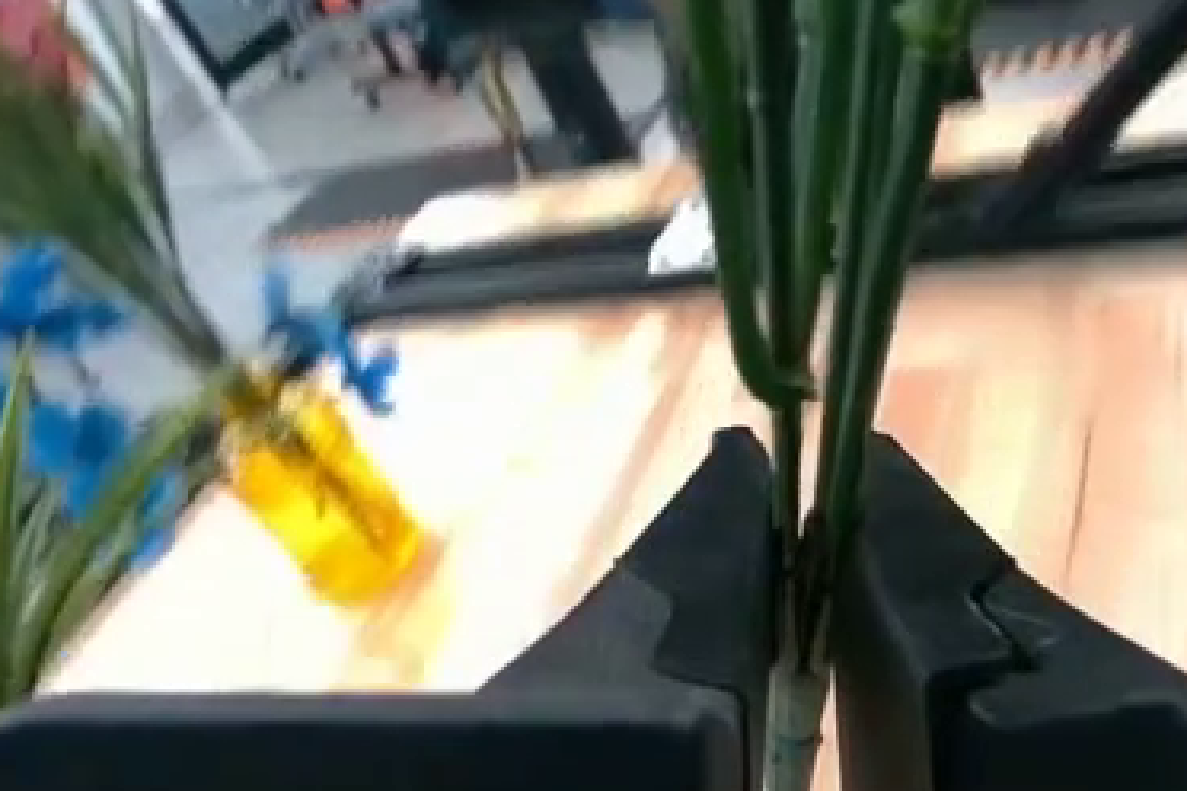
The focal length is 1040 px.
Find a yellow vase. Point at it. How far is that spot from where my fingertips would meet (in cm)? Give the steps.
Where the fingertips would meet: pixel (784, 477), depth ≈ 11.0 cm
Yellow vase: pixel (314, 489), depth ≈ 50.3 cm
Ahead = object depth − fingertip depth = 50.3 − 11.0 = 39.3 cm
Right of the fingertips ≈ -19.3 cm
Down from the fingertips ≈ 7.5 cm
Total distance = √(ahead² + right² + down²) = √(39.3² + (-19.3)² + 7.5²) = 44.4 cm
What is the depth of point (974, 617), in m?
0.066
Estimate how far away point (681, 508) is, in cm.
8.5
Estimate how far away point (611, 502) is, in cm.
50.9
